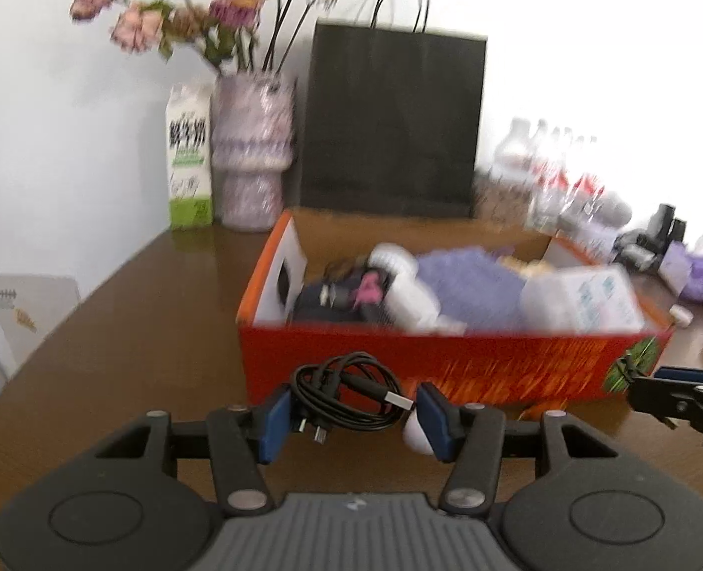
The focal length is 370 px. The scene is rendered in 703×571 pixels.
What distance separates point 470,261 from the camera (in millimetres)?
329

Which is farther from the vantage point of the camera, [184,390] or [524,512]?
[184,390]

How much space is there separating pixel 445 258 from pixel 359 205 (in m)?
0.249

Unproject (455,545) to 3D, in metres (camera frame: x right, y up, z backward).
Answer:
(0.016, -0.040, -0.045)

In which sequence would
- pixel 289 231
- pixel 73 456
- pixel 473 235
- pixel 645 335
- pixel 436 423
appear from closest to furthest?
pixel 436 423
pixel 73 456
pixel 645 335
pixel 289 231
pixel 473 235

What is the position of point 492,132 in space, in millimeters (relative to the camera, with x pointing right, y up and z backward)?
(254, 280, -602)

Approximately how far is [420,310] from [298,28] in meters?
0.524

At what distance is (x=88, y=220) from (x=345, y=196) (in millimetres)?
576

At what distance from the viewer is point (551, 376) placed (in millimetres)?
224

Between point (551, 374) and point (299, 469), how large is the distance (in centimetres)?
17.5

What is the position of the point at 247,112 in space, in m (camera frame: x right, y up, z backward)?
(-0.147, 0.245, -0.472)

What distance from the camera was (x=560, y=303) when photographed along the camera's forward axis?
230 millimetres

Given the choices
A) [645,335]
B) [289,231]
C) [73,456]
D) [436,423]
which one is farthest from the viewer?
[289,231]

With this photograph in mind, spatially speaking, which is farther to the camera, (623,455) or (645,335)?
(645,335)

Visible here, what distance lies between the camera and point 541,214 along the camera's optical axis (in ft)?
1.838

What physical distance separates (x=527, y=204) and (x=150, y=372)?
0.570 m

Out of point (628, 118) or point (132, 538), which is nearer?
point (132, 538)

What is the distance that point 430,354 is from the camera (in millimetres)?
206

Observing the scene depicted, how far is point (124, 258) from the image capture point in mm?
697

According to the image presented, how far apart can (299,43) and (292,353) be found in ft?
1.811

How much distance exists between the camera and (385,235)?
413mm

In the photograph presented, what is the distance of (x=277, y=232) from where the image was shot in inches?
13.40

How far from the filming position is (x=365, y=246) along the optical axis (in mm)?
418
